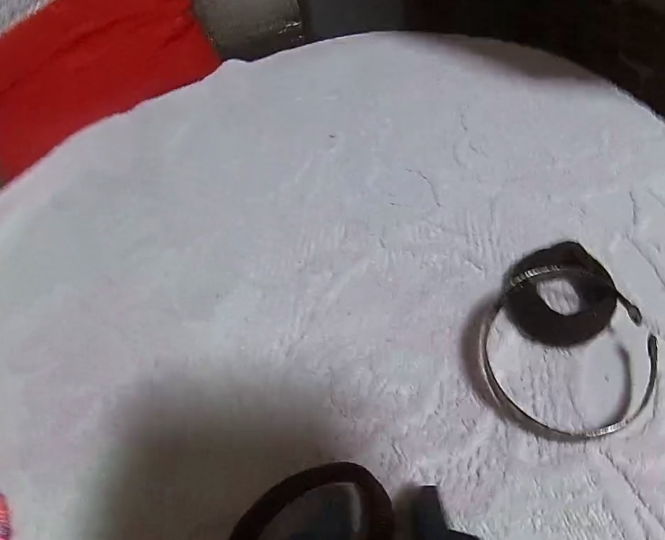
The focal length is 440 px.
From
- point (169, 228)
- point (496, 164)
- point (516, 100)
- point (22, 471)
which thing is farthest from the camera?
point (516, 100)

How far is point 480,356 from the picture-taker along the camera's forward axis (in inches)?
5.89

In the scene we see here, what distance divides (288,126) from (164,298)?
6.72 inches

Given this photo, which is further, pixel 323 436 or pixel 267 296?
pixel 267 296

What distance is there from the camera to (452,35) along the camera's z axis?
458mm

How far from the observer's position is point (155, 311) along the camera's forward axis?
205 millimetres

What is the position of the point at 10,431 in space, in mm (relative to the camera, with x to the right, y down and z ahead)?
(-177, 71, 177)

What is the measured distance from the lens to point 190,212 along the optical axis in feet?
0.86

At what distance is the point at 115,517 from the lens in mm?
132

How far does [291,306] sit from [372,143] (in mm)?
137

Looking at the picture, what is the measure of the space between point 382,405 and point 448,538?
0.06 metres

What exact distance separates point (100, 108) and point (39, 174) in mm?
166

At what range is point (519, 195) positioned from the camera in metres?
0.21

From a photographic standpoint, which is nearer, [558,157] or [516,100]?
[558,157]

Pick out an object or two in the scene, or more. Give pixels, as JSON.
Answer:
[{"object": "thin silver bangle", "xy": [568, 436]}, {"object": "black ring", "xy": [532, 320]}, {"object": "dark maroon ring", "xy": [326, 469]}]

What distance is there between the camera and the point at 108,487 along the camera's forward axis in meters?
0.14

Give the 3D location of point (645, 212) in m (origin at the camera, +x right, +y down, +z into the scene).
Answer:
(0.162, -0.042, 0.189)

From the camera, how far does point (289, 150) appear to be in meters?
0.29
